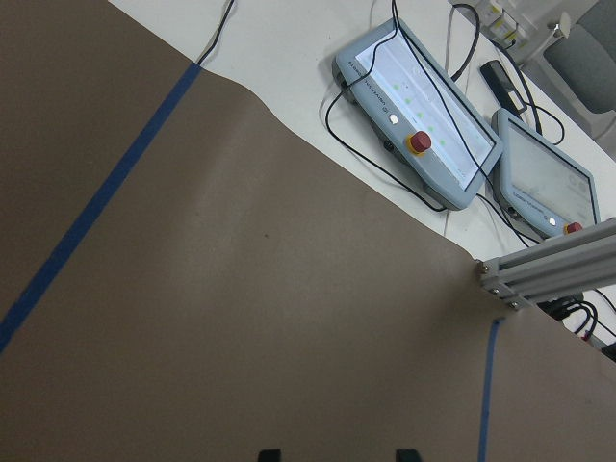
<question>what is distance of pixel (35, 39) to the camera
Measure in m. Format: JSON</question>
<answer>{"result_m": 0.322}</answer>
<question>distance camera pixel (245, 30)
Measure in m. Format: JSON</question>
<answer>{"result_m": 0.595}</answer>
<question>Estimate how far from the lens pixel (448, 379) is. Measure in m. Format: JSON</question>
<answer>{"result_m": 0.425}</answer>
<question>What distance separates pixel (147, 444) from pixel (585, 157) in m? Format: JSON</question>
<answer>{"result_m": 1.121}</answer>
